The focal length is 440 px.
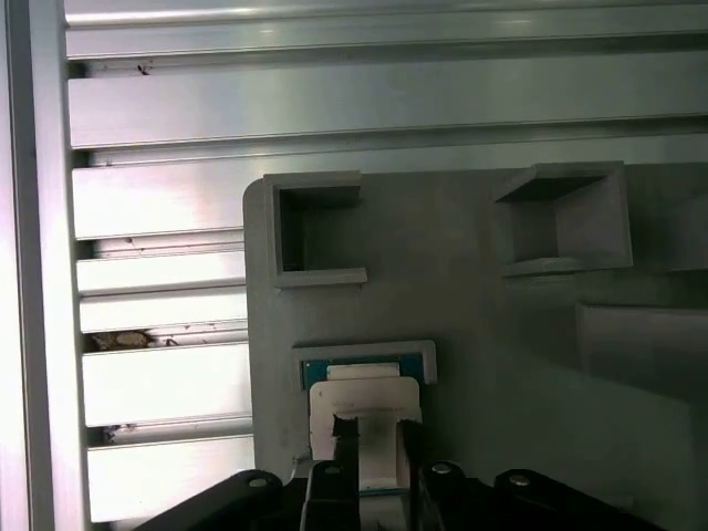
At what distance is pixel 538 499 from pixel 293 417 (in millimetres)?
105

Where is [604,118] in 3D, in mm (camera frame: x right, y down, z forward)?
(116, -70, 199)

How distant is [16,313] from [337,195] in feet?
0.477

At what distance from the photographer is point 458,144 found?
0.648 feet

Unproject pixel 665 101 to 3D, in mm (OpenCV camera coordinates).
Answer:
(146, -79, 202)

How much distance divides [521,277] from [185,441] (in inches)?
6.29

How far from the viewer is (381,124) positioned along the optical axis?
195 millimetres

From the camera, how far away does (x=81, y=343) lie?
7.34 inches

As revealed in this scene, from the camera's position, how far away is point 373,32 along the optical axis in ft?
0.644

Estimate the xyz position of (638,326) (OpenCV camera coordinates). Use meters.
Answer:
(0.102, 0.020, 0.154)

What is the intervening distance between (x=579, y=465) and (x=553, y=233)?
10.1cm

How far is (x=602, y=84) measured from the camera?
200mm

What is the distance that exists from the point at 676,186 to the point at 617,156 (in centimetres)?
2.8

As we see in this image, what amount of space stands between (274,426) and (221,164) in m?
0.114

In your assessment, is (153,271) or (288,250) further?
(153,271)

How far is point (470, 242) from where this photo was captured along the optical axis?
188 mm

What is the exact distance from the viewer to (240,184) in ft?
0.624

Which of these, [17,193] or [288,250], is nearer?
[288,250]

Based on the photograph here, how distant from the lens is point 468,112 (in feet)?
0.645

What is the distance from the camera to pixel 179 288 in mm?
189
